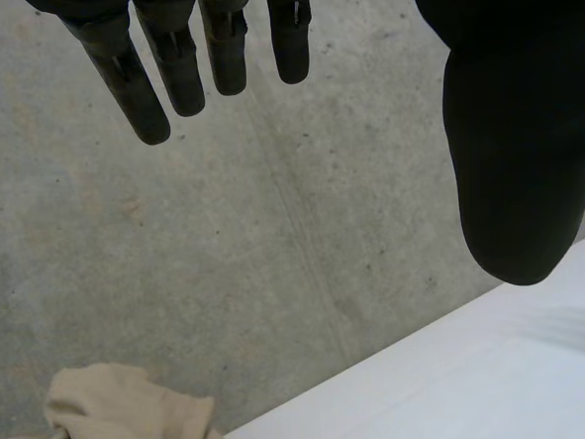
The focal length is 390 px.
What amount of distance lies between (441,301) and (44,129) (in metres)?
0.770

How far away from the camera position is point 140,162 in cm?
64.2

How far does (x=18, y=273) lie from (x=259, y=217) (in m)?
0.379

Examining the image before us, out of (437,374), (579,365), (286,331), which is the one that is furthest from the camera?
(286,331)

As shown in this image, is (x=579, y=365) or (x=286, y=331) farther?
(x=286, y=331)

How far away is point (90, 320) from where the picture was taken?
1.999 feet

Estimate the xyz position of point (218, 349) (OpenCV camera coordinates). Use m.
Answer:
(-0.125, 0.218, 0.656)

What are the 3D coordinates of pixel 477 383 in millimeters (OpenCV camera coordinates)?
(246, 217, 509)

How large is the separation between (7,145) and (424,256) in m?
0.741

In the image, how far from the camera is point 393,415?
1.681 ft

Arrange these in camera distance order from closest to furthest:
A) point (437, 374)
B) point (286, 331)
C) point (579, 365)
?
point (579, 365)
point (437, 374)
point (286, 331)

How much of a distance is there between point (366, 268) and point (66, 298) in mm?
507

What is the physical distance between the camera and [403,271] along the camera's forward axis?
0.754 meters

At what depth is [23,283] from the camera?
1.933 feet

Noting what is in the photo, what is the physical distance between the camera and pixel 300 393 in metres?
0.685

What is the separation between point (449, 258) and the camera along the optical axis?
78.2cm

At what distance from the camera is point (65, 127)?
0.617 meters

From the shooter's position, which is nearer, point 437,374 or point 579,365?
point 579,365

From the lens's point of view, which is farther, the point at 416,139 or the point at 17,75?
the point at 416,139

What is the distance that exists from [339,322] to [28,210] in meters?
0.543

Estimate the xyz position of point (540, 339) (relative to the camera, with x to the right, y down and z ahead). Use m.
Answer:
(0.357, 0.172, 0.547)

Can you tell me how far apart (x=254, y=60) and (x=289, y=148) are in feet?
0.558

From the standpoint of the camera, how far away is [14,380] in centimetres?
57.9
